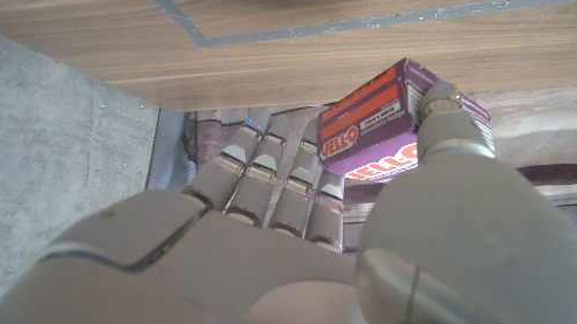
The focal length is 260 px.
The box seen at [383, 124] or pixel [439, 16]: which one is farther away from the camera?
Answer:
Pixel [439, 16]
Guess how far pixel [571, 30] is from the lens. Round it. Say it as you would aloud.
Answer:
Thirty centimetres
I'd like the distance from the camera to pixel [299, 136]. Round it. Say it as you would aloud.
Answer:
Fifty-seven centimetres
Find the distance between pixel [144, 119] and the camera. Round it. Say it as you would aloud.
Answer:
Fifty-six centimetres
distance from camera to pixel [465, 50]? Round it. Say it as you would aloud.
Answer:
Thirty-five centimetres
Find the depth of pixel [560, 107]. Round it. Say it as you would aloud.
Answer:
Forty-six centimetres
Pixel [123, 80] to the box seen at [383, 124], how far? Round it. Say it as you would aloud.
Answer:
Forty-seven centimetres
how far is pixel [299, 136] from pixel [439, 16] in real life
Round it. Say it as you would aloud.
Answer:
Thirty-four centimetres
